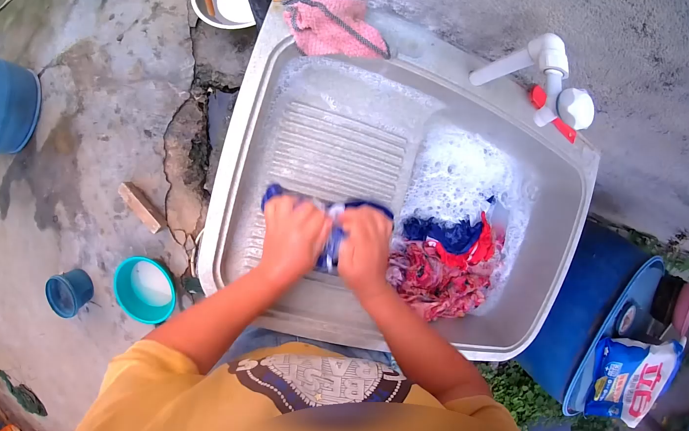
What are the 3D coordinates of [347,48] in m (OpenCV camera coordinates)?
(0.011, -0.248, 0.402)

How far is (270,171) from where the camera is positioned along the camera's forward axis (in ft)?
1.60

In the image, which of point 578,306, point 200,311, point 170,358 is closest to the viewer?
point 170,358

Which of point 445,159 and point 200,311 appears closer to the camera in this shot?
point 200,311

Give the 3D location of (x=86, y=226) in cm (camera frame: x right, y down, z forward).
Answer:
(-130.9, 5.8, 113.5)

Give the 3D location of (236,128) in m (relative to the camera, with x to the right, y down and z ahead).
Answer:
(-0.156, -0.129, 0.413)

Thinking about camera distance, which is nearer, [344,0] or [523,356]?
[344,0]

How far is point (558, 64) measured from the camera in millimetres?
244

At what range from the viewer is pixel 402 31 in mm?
423

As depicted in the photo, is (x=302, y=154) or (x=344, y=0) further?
(x=302, y=154)

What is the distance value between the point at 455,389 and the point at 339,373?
0.18 metres

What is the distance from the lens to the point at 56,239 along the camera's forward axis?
105.6 cm

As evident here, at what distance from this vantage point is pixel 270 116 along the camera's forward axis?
0.48 meters

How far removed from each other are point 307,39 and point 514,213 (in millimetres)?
648

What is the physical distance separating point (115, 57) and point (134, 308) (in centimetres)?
123.8

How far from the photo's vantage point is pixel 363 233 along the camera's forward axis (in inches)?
17.57

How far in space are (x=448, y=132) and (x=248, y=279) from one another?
0.53 meters

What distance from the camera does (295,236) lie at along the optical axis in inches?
16.90

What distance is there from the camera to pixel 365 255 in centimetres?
44.7

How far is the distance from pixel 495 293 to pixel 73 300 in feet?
5.61

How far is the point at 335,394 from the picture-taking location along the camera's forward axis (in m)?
0.27

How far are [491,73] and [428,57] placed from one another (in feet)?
0.35

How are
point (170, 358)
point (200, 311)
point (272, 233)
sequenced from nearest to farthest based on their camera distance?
point (170, 358) < point (200, 311) < point (272, 233)
